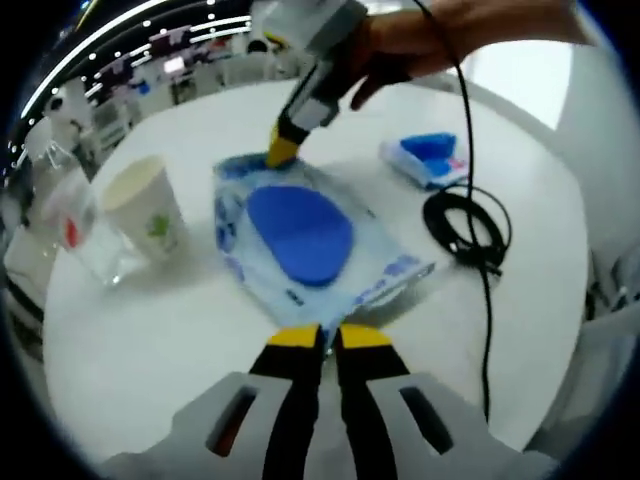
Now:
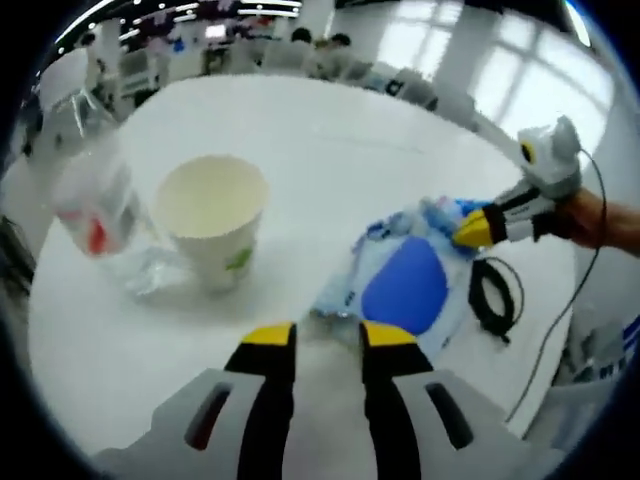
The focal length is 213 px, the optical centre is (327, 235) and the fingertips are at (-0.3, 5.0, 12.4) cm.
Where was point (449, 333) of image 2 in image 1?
[399, 278]
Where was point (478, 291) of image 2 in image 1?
[443, 226]
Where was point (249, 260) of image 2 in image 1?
[171, 230]
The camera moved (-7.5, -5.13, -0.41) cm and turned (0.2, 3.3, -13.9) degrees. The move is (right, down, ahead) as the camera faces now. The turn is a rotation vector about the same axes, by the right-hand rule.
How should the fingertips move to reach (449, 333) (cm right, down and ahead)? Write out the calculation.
Match in image 1: (399, 278)
Lens distortion: too large to triangulate
Estimated depth ≈ 15.9 cm
Right of the camera ≈ 11.4 cm
Down from the camera ≈ 9.1 cm
Offset = (right, down, depth) − fingertips = (11.4, 9.1, 15.9) − (-0.3, 5.0, 12.4) = (11.7, 4.1, 3.5) cm
Between the fingers? no
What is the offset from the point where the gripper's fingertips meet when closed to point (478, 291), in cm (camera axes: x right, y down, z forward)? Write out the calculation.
Match in image 1: (443, 226)
Lens distortion: too large to triangulate
Estimated depth ≈ 20.2 cm
Right of the camera ≈ 18.1 cm
Down from the camera ≈ 6.7 cm
Offset = (right, down, depth) − fingertips = (18.1, 6.7, 20.2) − (-0.3, 5.0, 12.4) = (18.4, 1.7, 7.8) cm
Between the fingers? no
